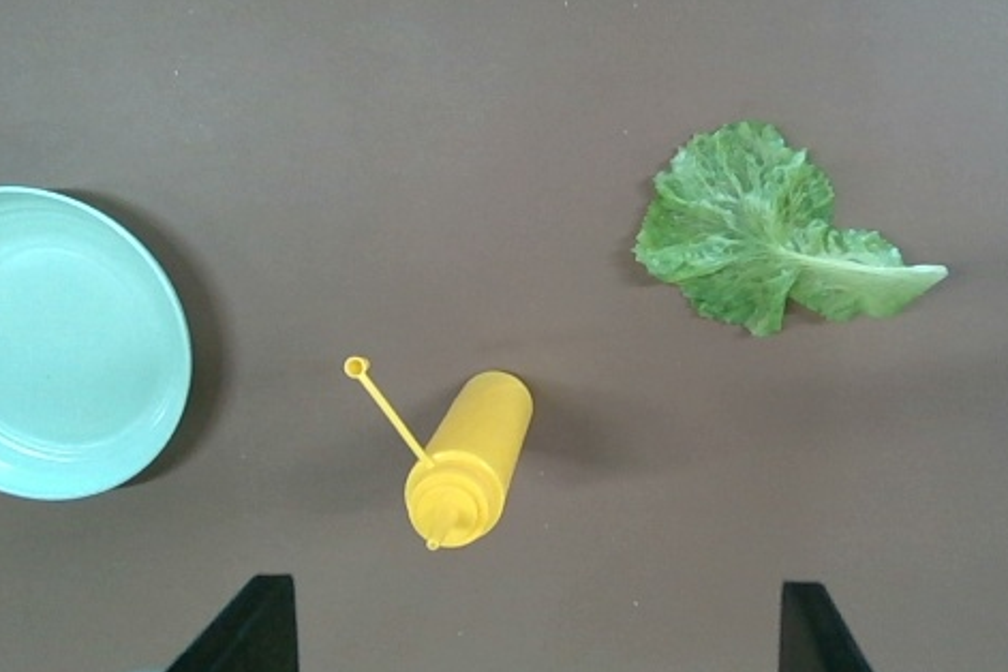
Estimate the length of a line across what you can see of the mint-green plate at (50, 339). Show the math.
Real span ~ 19.6 cm
Edges: (51, 193), (51, 497)
Apparent span = 497 - 193 = 304 px
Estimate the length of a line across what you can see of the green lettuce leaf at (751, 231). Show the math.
Real span ~ 14.1 cm
Edges: (671, 165), (853, 317)
Apparent span = sqrt((853 - 671)**2 + (317 - 165)**2) = 237 px
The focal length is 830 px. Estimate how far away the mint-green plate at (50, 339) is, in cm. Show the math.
Distance = focal length * real span / apparent span = 830 * 19.6 / 304 = 53.5 cm
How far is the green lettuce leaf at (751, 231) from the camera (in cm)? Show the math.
Distance = focal length * real span / apparent span = 830 * 14.1 / 237 = 49.4 cm
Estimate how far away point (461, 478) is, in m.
0.38
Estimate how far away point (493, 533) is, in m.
0.55
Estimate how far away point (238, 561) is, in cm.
55.9
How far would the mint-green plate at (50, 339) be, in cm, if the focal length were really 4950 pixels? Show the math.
Distance = focal length * real span / apparent span = 4950 * 19.6 / 304 = 319.1 cm
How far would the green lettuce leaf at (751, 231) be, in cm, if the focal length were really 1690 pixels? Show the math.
Distance = focal length * real span / apparent span = 1690 * 14.1 / 237 = 100.5 cm
